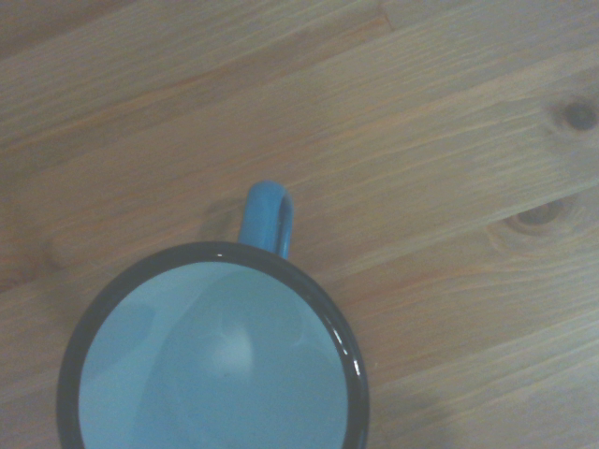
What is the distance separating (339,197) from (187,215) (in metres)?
0.067

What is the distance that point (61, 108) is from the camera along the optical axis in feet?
0.863

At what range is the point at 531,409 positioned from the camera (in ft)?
0.742

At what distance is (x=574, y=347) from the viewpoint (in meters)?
0.227

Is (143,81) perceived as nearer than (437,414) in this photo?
No

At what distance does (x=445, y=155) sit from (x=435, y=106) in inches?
0.87

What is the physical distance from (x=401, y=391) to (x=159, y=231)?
124 millimetres

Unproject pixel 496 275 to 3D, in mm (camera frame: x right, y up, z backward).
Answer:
(82, -18, -234)

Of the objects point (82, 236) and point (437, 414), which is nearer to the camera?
point (437, 414)

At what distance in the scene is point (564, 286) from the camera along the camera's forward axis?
230 millimetres

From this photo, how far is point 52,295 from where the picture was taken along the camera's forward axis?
0.828ft

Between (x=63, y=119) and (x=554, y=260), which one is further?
(x=63, y=119)

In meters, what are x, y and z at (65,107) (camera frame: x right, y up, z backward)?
(-0.107, 0.057, -0.263)

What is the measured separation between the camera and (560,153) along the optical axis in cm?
23.7

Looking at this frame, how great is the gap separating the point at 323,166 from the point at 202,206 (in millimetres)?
56

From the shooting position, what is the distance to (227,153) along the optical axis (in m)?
0.252

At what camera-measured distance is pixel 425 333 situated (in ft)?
0.767
